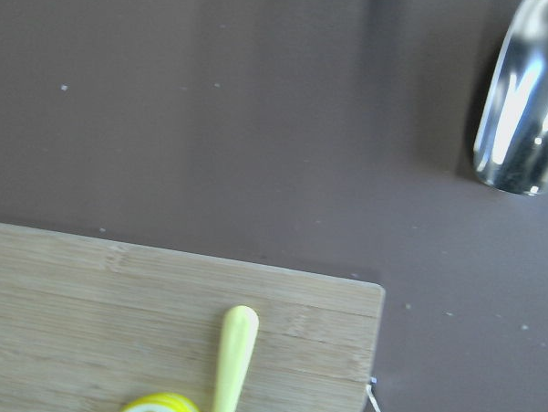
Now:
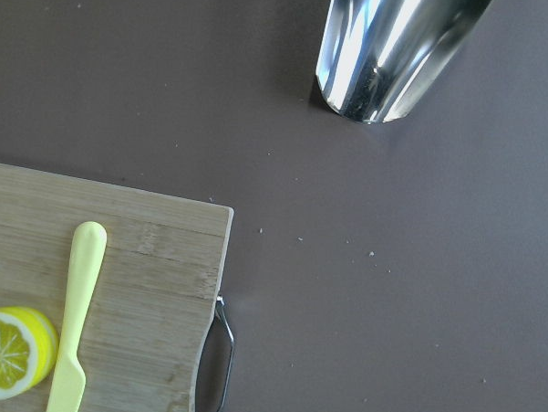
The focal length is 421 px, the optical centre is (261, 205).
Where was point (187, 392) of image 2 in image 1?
out of view
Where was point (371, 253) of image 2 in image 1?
[524, 327]
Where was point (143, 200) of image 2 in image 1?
[292, 281]
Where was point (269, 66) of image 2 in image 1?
[412, 137]
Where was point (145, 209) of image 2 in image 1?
[294, 291]
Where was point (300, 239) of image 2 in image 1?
[449, 315]
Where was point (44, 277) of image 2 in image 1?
[191, 362]
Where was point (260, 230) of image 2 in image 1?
[406, 305]
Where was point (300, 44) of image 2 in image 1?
[444, 114]
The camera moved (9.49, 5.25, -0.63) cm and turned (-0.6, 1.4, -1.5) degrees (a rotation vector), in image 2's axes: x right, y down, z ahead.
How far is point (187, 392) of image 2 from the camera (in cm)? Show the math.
Same point in image 1: out of view, so can't triangulate
Depth ≈ 29.7 cm
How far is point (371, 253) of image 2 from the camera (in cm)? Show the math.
Same point in image 1: (524, 327)
Lens distortion: small
Corrected for the turn = (524, 327) rotated by (0.6, -1.4, 1.5) degrees = (506, 327)
Shift in x = 506 - 371 = 135 px
Pixels from centre = 506 - 261 = 245 px
Depth = (focal length · move right - pixels from centre · move ahead) / shift = (421 · 9.49 - 245 · (-0.63)) / 135 = (3995.29 - (-154.35)) / 135 = 4149.64 / 135 = 30.7 cm
